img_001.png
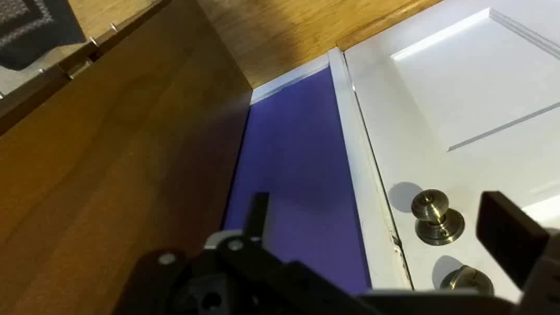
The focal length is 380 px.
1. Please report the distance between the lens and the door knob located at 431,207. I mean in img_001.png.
around 20.4 inches
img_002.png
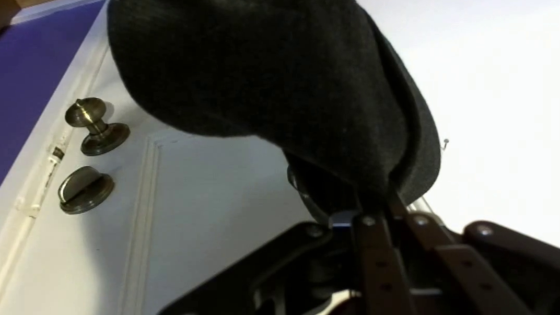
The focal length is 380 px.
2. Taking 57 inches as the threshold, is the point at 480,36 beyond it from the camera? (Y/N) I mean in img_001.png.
N
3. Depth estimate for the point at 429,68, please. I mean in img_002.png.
around 20.0 inches
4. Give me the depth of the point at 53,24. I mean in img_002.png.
around 40.7 inches
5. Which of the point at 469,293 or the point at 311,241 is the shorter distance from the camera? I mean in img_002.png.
the point at 469,293
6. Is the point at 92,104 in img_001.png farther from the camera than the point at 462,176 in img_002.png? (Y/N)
Y
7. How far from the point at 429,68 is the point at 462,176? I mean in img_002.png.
around 8.2 inches
